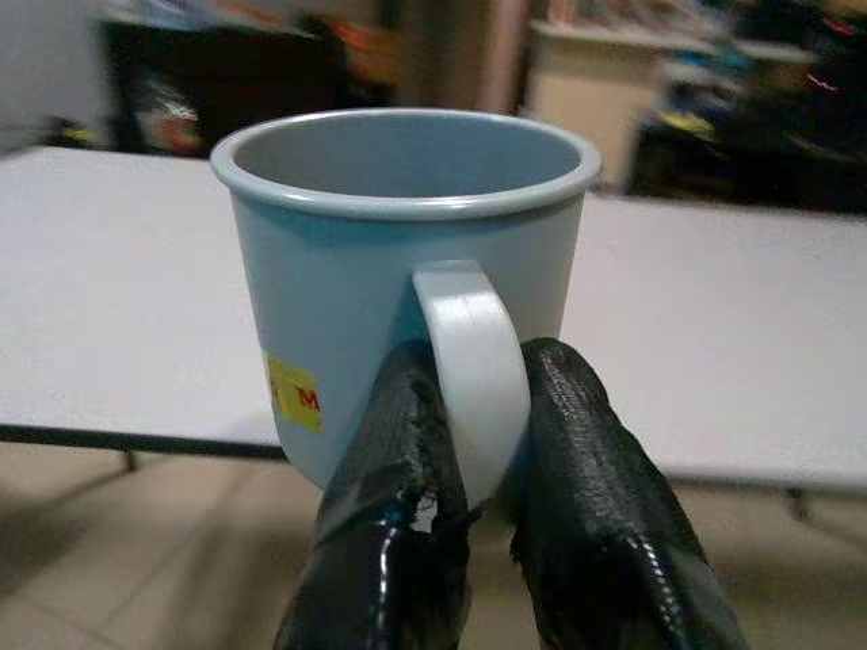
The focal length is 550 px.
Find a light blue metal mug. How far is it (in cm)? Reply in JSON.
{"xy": [396, 226], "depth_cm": 9.0}
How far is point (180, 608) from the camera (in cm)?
81.4
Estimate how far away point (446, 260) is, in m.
0.094
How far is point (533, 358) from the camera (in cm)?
7.9
